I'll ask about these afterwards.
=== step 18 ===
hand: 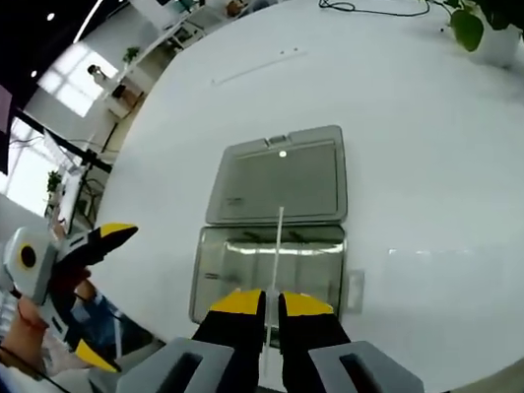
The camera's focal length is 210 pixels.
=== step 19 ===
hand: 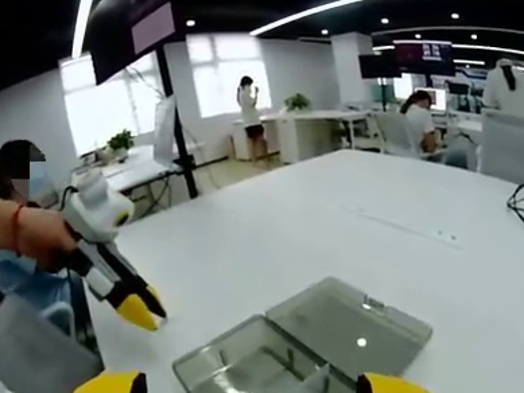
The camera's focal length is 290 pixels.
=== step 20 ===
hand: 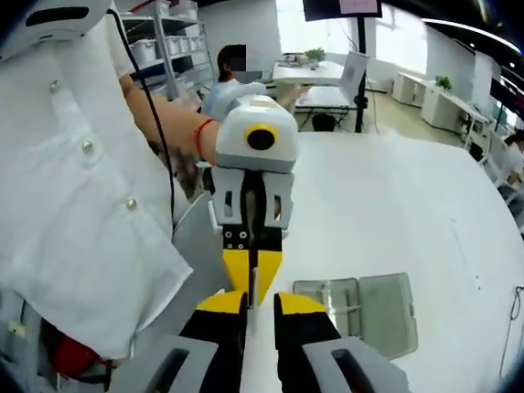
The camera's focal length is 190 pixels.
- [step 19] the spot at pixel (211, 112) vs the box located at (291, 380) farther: spot at pixel (211, 112)
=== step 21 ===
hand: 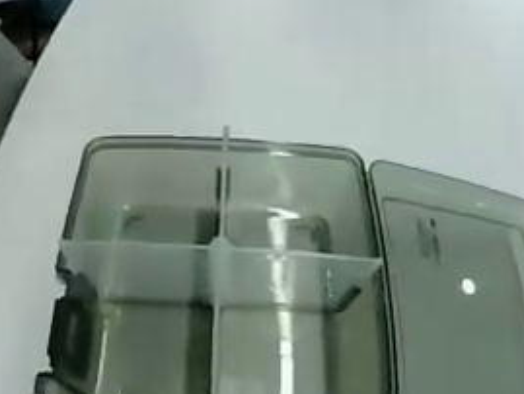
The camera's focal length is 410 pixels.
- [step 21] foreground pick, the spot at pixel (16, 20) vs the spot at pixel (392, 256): spot at pixel (392, 256)
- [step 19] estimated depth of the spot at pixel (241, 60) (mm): 5345
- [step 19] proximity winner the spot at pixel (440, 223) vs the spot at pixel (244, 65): spot at pixel (440, 223)
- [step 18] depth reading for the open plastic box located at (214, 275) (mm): 240
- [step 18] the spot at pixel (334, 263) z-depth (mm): 195
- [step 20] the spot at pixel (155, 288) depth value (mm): 203
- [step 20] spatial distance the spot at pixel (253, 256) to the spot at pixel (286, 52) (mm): 4713
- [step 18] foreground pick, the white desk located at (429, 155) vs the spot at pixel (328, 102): white desk located at (429, 155)
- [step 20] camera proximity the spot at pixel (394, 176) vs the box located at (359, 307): box located at (359, 307)
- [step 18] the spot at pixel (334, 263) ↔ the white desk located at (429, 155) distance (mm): 168
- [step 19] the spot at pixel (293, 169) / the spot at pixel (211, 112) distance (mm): 4465
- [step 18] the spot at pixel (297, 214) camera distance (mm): 206
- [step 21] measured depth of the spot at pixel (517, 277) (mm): 176
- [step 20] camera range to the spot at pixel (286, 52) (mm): 3461
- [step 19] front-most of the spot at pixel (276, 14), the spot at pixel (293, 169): spot at pixel (293, 169)
